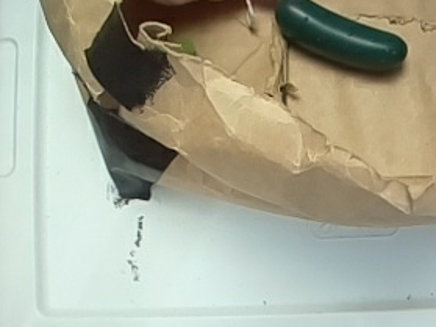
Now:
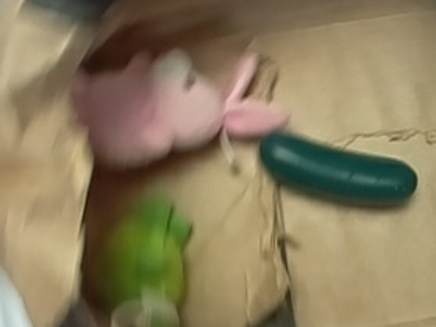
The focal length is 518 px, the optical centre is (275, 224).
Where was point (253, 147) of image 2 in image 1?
[271, 11]
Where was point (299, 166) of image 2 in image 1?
[306, 20]
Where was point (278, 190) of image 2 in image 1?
[287, 49]
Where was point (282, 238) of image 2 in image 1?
[285, 86]
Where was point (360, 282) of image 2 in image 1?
[347, 137]
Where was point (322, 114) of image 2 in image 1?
out of view
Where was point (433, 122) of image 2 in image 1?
[429, 14]
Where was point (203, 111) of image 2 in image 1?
out of view
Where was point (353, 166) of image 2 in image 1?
[353, 29]
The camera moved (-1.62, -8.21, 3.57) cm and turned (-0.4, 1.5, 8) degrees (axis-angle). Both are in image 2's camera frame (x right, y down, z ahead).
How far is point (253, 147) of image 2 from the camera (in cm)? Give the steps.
Match in image 1: (271, 11)
Lens distortion: small
Without the rotation = (271, 11) rotated by (0.4, -1.5, -8) degrees = (227, 10)
Parallax in y = 10 - 147 = -137 px
Pixels from centre = 10 - 224 = -214 px
Depth = (focal length * move down - pixels from centre * move ahead) / parallax = (518 * (-8.21) - (-214) * 3.57) / (-137) = (-4252.78 - (-763.98)) / (-137) = -3488.8 / (-137) = 25.5 cm
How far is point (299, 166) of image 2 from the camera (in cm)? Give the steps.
Match in image 1: (306, 20)
Lens distortion: small
Without the rotation = (306, 20) rotated by (0.4, -1.5, -8) degrees = (264, 15)
Parallax in y = 15 - 166 = -151 px
Pixels from centre = 15 - 224 = -209 px
Depth = (focal length * move down - pixels from centre * move ahead) / parallax = (518 * (-8.21) - (-209) * 3.57) / (-151) = (-4252.78 - (-746.13)) / (-151) = -3506.65 / (-151) = 23.2 cm
